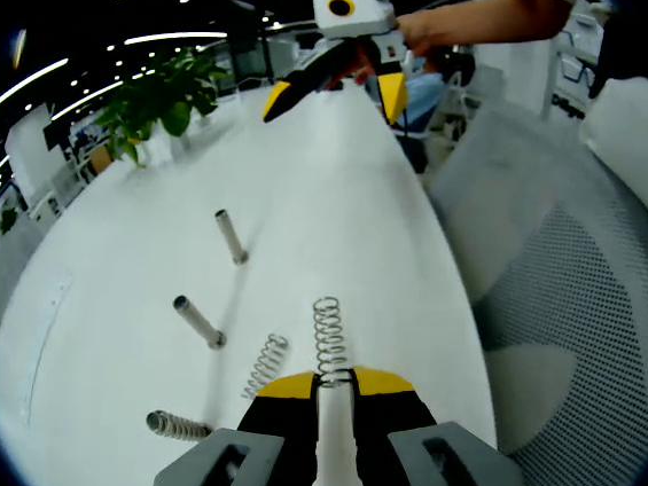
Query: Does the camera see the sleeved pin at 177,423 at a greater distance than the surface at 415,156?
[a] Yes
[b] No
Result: [b]
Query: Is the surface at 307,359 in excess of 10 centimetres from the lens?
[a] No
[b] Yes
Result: [b]
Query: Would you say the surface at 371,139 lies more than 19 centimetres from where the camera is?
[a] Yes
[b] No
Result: [a]
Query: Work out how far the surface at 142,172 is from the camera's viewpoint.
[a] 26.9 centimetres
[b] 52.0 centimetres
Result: [b]
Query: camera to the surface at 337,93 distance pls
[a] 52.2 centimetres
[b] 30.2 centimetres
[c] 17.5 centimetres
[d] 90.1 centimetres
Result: [d]
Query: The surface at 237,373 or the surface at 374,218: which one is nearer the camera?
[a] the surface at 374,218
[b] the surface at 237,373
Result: [b]
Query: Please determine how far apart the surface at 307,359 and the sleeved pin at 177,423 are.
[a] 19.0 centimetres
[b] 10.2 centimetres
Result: [b]
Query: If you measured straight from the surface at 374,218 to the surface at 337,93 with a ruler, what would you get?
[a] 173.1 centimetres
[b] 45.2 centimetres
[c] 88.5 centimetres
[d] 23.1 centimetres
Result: [c]
